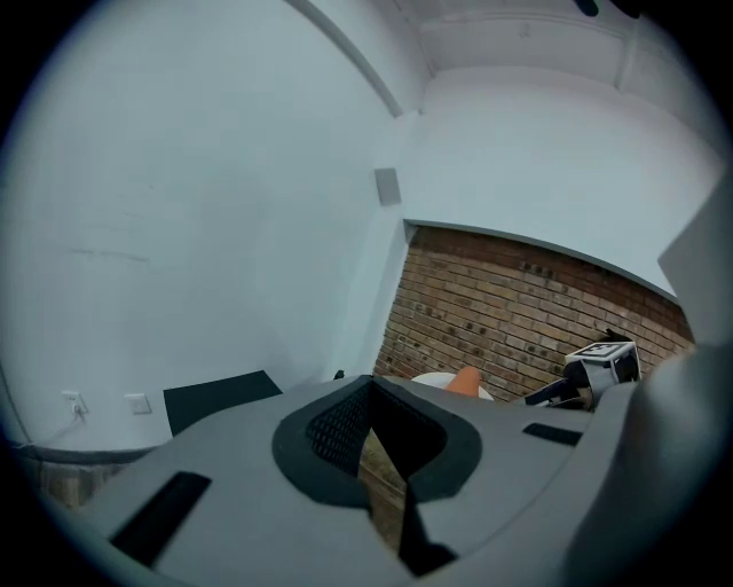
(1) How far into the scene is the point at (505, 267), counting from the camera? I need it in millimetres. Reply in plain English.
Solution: The z-distance from the camera to the point at (505, 267) is 791 mm.
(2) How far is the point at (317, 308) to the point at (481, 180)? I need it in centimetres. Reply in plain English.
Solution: In the real scene, the point at (317, 308) and the point at (481, 180) are separated by 110.1 cm, point to point.
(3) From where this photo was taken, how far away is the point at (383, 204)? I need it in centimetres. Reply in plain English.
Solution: The camera sees the point at (383, 204) at a depth of 101.0 cm.
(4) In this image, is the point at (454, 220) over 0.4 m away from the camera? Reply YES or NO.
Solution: YES
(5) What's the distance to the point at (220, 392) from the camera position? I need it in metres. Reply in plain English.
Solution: From where the picture was taken, the point at (220, 392) is about 0.450 m away.
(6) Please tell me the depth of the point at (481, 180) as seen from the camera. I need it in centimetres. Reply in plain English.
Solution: Measured from the camera, the point at (481, 180) is 73.1 cm away.
